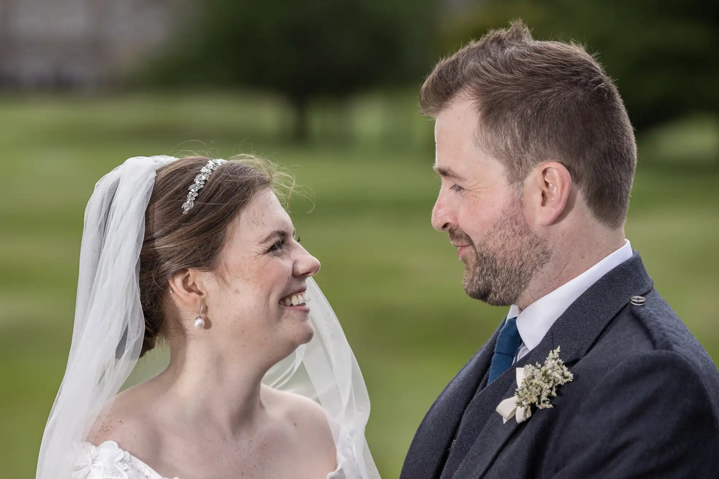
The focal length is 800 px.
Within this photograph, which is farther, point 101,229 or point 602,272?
point 101,229

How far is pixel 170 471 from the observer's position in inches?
106

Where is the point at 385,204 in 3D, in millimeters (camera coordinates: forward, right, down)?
(25627, 843, -1125)

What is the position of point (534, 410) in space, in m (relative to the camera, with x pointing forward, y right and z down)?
(2.34, 0.51, 0.50)

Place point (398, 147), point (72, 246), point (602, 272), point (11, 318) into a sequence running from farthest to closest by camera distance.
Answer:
1. point (398, 147)
2. point (72, 246)
3. point (11, 318)
4. point (602, 272)

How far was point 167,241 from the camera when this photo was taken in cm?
290

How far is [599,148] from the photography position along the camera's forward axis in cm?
250

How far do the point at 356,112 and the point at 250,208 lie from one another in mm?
34343

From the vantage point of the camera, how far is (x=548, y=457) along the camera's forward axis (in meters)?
2.26

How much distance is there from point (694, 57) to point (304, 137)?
1551cm

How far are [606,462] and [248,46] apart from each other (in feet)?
115

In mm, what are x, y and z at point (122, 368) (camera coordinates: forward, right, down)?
(2876, -854, 463)

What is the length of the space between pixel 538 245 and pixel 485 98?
0.52 metres

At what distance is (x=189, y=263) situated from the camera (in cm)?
288

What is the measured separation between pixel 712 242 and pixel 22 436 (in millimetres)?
17179

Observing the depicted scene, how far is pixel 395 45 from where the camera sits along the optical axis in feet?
117

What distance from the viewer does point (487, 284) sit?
2.61 metres

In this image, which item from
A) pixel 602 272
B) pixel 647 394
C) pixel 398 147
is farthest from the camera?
pixel 398 147

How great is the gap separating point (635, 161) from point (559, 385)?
0.86m

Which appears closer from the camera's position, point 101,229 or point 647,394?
point 647,394

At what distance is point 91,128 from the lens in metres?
29.5

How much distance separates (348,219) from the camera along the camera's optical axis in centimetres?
2316

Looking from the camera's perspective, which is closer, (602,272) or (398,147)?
(602,272)
